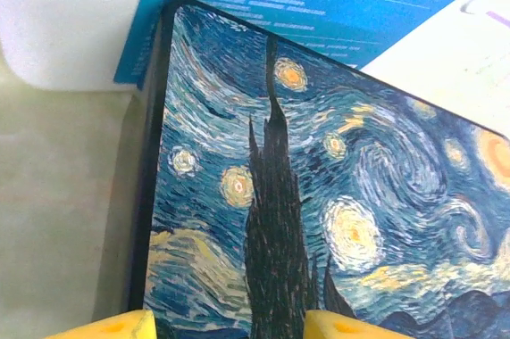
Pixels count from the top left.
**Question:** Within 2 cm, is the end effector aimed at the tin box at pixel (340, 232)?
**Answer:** No.

